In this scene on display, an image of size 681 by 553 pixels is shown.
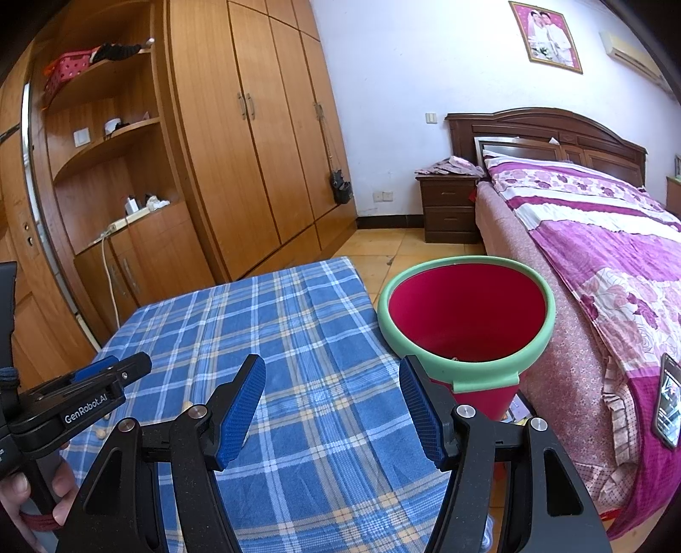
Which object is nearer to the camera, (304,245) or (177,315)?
(177,315)

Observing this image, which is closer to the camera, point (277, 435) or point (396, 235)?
point (277, 435)

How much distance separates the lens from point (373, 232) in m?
2.295

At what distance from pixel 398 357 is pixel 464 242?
1774 mm

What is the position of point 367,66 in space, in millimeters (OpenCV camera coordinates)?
(272, -1857, 1564)

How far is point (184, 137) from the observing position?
2.435 ft

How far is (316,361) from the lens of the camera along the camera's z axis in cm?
31.4

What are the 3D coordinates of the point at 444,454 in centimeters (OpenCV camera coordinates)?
(3.3, 4.9, 6.2)

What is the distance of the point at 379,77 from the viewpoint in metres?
1.594

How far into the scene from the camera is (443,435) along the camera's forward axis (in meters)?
0.068

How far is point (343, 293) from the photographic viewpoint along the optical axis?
0.439 metres

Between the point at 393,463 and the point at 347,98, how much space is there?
7.835 feet

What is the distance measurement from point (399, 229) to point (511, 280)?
198.0 centimetres

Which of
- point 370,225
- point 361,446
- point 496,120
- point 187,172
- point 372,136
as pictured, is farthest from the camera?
point 370,225

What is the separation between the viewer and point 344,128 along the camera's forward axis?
194.9 centimetres

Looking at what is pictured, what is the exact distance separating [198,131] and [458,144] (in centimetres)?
181.4

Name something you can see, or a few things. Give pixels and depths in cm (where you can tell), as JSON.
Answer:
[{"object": "bed", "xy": [596, 238]}, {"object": "dark nightstand", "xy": [448, 209], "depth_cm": 168.8}, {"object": "red bucket", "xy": [468, 323], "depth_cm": 44.2}]

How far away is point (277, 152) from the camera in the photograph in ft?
4.082
